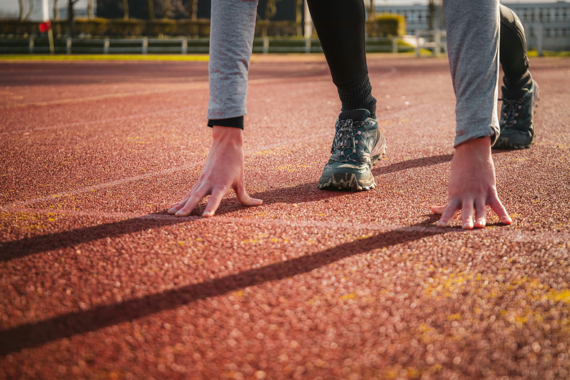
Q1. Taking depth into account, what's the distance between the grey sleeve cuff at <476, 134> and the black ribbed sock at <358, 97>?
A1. approx. 0.38m

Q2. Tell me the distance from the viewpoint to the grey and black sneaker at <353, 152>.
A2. approx. 1.51m

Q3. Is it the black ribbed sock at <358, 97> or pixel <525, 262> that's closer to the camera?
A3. pixel <525, 262>

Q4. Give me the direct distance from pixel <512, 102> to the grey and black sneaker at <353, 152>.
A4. approx. 0.61m

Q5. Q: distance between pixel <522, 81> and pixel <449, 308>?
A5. approx. 1.04m

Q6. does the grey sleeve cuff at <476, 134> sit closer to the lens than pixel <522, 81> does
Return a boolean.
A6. true

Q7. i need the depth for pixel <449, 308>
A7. approx. 1.03m

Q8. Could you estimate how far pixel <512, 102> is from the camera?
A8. approx. 1.92m

